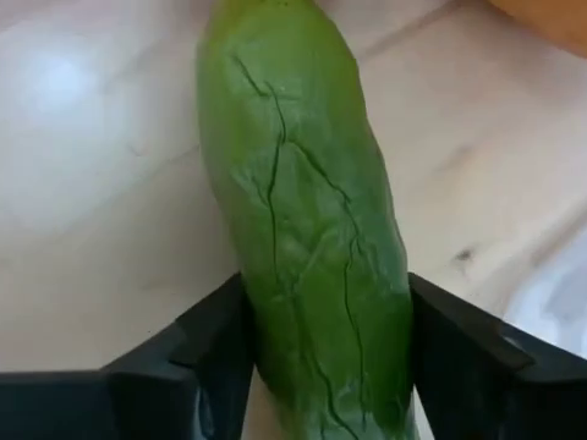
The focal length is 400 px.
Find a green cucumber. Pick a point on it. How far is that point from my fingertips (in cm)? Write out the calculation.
Where the fingertips would meet: pixel (327, 294), depth: about 11.0 cm
Green cucumber: pixel (291, 150), depth: about 7.5 cm
Ahead = object depth - fingertip depth = 7.5 - 11.0 = -3.5 cm
Right of the fingertips: about -1.0 cm
Down from the fingertips: about -3.3 cm
Straight-line distance = sqrt(ahead^2 + right^2 + down^2) = sqrt((-3.5)^2 + (-1.0)^2 + (-3.3)^2) = 4.9 cm
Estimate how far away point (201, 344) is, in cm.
6.7
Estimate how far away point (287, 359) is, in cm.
8.5
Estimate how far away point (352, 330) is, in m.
0.082
